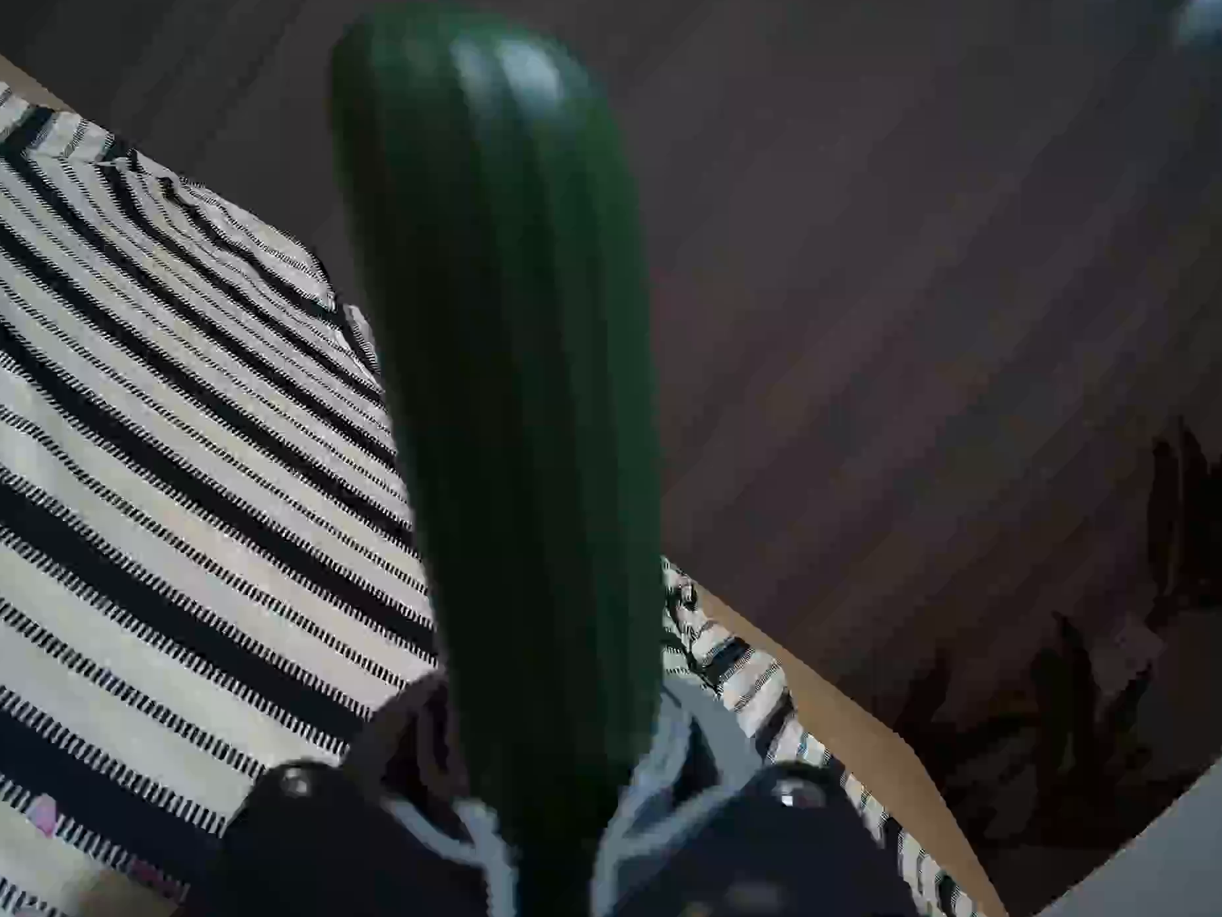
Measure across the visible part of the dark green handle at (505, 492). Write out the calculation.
Physical size ≈ 2.7 cm
Edges: (414, 511), (656, 461)
Size in the image = √((656 - 414)² + (511 - 461)²) = 247 px
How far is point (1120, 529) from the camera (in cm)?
118.1
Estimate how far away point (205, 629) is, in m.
0.174
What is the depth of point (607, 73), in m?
0.902
